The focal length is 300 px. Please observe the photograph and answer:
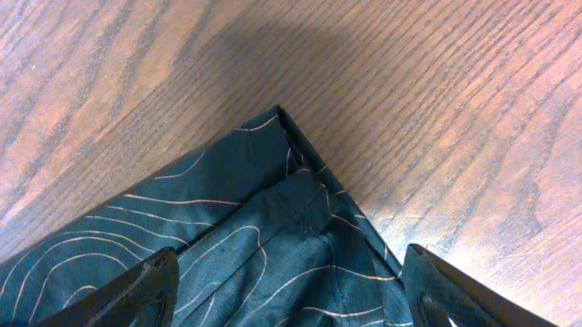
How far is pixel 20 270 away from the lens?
16.7 cm

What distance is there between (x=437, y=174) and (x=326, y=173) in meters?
0.05

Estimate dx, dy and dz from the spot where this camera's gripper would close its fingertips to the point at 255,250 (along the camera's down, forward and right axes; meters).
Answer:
(0.006, 0.043, -0.015)

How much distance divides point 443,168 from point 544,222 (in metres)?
0.05

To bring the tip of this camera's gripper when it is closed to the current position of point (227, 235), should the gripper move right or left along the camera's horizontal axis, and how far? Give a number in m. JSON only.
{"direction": "left", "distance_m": 0.029}

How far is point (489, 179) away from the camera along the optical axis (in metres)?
0.14

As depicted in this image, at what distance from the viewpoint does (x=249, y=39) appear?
155mm

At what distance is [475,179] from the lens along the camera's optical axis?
0.462 feet

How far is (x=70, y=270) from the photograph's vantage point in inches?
6.39

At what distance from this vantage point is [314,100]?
150mm

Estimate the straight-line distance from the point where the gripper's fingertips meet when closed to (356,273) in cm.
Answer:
5.4

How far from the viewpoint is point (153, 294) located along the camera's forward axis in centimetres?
7.9

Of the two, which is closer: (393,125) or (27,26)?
(393,125)

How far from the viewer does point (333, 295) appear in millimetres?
136

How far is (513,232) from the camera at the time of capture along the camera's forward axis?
0.14m

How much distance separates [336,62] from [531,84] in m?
0.09

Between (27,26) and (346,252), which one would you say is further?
(27,26)

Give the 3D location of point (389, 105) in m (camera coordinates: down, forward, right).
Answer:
(-0.028, 0.146, 0.050)

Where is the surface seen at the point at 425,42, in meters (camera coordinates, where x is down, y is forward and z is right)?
(-0.059, 0.144, 0.067)

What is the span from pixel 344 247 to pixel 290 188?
0.04 meters

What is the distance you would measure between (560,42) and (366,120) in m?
0.10

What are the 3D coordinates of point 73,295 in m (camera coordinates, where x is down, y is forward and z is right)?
(0.074, 0.161, -0.119)

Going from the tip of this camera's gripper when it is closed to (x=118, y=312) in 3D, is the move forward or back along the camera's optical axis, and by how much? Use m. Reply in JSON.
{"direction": "back", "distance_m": 0.031}

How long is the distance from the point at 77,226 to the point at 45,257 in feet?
0.09
